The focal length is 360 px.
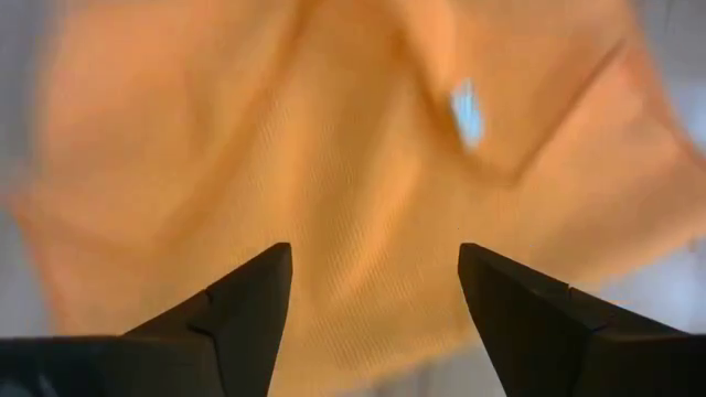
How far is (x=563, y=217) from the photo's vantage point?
169mm

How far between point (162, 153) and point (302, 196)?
0.063m

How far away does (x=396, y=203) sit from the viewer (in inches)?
6.36

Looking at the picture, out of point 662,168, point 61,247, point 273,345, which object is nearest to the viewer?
point 273,345

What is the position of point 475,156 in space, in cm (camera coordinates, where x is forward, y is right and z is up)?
(16.7, 5.8, 2.0)

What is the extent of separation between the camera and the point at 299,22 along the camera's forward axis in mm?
164

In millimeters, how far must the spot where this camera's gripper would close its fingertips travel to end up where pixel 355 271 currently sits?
51

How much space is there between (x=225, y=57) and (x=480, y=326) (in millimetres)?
148

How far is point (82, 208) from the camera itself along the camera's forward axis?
14.9 cm

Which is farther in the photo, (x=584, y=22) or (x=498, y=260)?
(x=584, y=22)

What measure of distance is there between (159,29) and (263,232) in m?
0.102

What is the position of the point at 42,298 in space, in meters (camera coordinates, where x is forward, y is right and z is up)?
(0.146, -0.127, -0.041)

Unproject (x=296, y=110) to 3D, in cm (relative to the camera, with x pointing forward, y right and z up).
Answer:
(16.1, -2.5, 4.0)

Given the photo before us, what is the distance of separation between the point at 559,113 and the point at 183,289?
19.1 centimetres

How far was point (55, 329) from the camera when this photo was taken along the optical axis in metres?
0.145

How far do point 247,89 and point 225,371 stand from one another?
0.128 m

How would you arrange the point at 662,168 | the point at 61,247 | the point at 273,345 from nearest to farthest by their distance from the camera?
the point at 273,345, the point at 61,247, the point at 662,168

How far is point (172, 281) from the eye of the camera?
0.494 feet

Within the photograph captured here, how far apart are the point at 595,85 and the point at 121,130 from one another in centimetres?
22.2

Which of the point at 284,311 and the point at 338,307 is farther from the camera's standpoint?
the point at 338,307

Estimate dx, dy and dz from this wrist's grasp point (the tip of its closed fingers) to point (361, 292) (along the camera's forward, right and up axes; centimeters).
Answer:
(4.8, -0.7, -2.2)

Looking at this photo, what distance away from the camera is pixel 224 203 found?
15.5cm

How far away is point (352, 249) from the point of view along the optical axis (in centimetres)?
15.8

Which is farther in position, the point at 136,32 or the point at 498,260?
the point at 136,32

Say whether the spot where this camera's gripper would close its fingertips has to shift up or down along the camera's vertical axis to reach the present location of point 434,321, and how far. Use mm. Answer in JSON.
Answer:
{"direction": "down", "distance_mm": 36}

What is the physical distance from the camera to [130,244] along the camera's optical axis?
5.91 inches

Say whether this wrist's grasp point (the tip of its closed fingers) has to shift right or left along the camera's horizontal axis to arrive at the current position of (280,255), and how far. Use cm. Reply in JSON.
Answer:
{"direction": "left", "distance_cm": 3.0}
